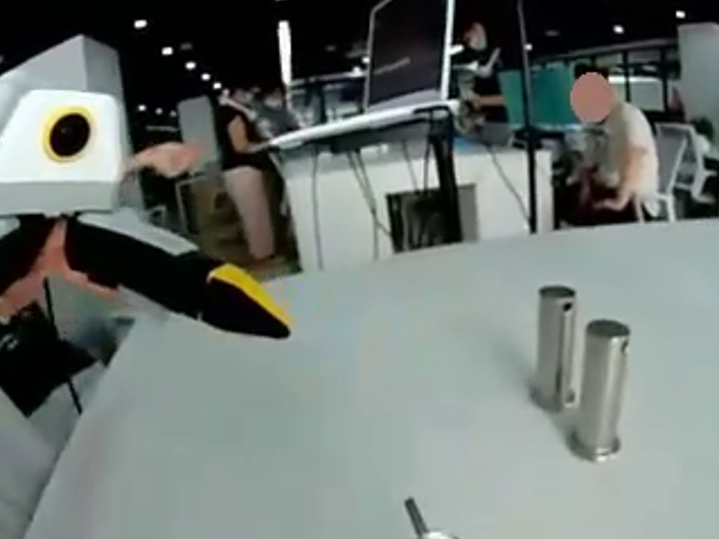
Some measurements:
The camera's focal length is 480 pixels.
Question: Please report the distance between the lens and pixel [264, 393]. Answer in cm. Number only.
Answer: 30

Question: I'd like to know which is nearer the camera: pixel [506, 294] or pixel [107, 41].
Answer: pixel [506, 294]

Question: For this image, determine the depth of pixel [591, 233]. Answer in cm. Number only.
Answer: 58

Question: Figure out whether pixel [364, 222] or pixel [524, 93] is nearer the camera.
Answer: pixel [524, 93]

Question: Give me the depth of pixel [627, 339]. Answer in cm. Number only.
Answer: 17

